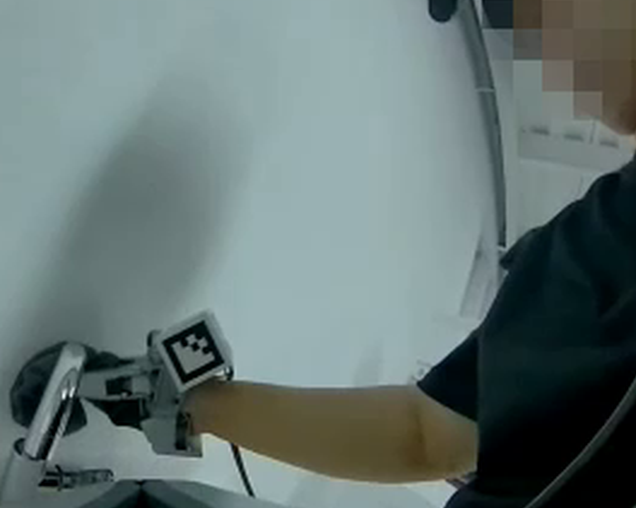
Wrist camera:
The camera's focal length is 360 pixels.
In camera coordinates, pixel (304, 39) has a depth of 719 millimetres.
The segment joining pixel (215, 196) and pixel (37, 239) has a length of 290 millimetres.
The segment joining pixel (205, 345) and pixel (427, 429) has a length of 254 millimetres.
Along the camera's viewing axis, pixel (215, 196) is 562 millimetres out.
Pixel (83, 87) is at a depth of 349 millimetres.
